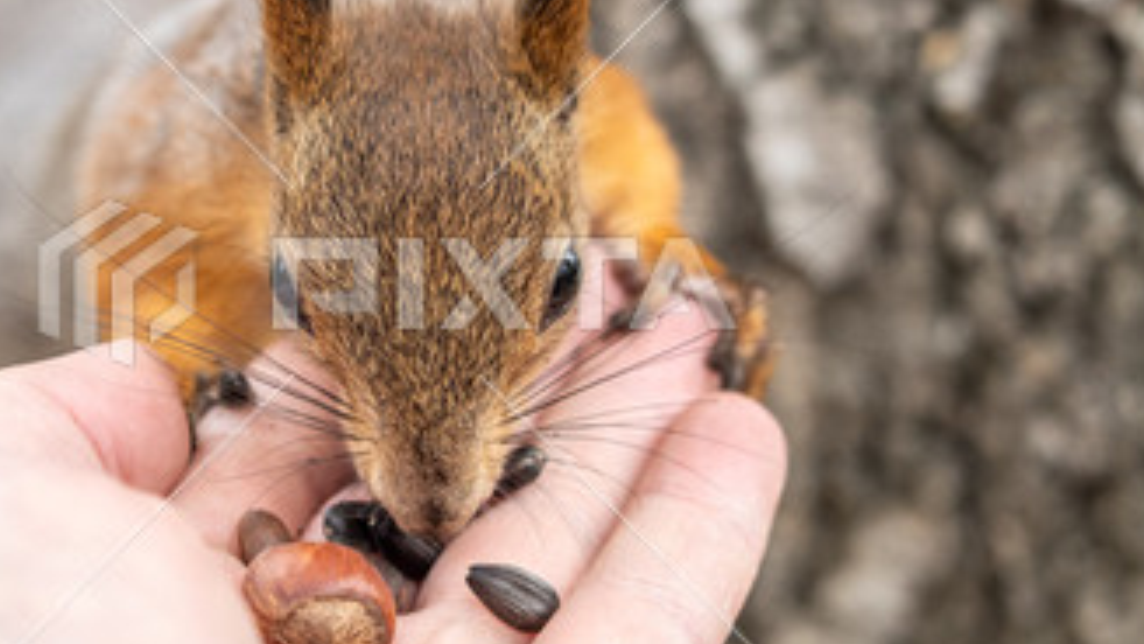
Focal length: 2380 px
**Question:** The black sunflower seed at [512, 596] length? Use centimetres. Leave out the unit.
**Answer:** 1.2

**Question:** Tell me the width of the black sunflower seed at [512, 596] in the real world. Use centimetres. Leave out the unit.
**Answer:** 0.7

